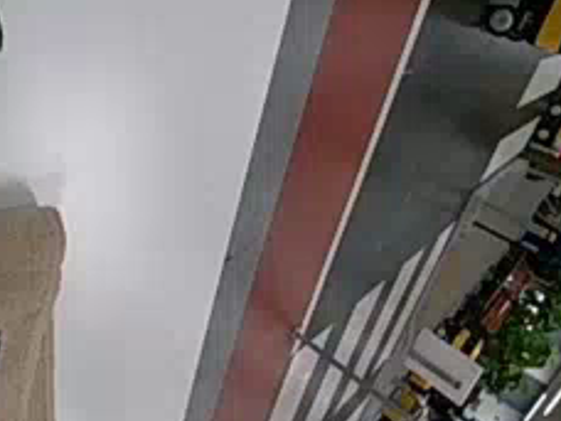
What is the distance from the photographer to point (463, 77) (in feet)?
12.501

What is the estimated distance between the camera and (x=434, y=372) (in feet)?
23.415

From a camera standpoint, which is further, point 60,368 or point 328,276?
point 328,276

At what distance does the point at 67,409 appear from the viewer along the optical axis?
18.42 inches

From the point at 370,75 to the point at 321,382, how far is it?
10.090 ft

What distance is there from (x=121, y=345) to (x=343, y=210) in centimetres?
277.2

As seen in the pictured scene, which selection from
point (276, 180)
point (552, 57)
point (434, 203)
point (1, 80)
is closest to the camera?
point (1, 80)

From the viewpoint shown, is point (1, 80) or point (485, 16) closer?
point (1, 80)

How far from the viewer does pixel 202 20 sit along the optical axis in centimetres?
36.4

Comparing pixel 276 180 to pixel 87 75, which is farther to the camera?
pixel 276 180

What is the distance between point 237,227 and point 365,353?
366.7cm

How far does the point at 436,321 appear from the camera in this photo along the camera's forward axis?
833.2cm

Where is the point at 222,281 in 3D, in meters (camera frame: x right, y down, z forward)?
(-0.277, 0.332, 2.493)

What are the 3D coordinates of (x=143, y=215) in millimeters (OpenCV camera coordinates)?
(-110, 4, 419)

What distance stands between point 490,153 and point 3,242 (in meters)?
6.041

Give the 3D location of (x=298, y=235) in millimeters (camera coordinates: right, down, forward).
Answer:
(88, 130, 2904)

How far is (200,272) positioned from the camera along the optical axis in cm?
53.9

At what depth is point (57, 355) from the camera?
419mm

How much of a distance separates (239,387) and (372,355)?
9.539 ft

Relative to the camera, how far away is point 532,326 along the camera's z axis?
9.935 m

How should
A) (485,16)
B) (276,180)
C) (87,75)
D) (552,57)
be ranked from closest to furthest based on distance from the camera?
(87,75) < (276,180) < (485,16) < (552,57)

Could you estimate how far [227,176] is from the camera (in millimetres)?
493

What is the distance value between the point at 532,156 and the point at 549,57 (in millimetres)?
2060
